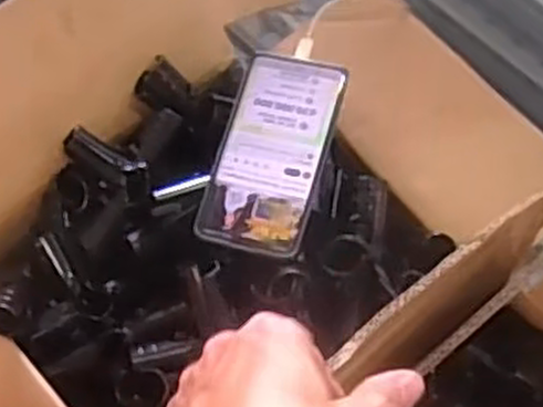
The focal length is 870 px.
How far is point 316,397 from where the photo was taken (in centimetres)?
34.9

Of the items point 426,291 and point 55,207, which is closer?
point 426,291

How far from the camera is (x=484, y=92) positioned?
30.76 inches

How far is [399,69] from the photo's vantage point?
2.529 ft

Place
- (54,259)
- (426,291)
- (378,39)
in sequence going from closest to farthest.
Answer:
(426,291), (54,259), (378,39)

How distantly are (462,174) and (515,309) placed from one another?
0.377 ft

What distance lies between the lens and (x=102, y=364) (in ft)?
2.030

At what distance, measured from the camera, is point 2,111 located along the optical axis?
0.648 meters

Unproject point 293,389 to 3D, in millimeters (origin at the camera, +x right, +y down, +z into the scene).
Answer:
(8, 74, 346)

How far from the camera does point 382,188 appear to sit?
70.0 cm

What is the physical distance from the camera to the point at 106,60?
2.287 feet

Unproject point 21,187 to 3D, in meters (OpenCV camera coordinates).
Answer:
(-0.196, -0.014, 0.668)

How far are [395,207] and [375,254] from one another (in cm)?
4.4

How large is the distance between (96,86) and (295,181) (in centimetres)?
17.8

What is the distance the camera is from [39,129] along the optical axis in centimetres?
66.9

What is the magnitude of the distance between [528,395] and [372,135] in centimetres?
23.4

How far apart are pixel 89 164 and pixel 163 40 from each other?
12.5 cm

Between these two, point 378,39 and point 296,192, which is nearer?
point 296,192

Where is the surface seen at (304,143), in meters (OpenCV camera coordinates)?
(0.021, -0.043, 0.666)

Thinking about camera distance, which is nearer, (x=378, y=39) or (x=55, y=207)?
(x=55, y=207)

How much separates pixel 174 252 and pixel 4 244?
0.143m

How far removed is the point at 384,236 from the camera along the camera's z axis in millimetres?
684

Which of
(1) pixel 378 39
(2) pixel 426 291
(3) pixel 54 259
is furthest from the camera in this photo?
(1) pixel 378 39
